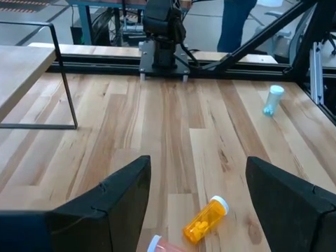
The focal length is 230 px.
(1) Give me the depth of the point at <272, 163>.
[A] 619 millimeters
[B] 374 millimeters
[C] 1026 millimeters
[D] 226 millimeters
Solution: B
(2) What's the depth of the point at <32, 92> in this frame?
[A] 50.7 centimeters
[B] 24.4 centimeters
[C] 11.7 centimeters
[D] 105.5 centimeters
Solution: A
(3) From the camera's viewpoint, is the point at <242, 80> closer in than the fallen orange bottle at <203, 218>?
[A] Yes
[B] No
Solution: B
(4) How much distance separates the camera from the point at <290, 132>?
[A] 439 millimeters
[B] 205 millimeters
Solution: A
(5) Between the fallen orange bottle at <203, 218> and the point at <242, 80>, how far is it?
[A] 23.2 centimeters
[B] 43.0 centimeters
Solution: B
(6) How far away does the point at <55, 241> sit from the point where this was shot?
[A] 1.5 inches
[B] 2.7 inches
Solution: A
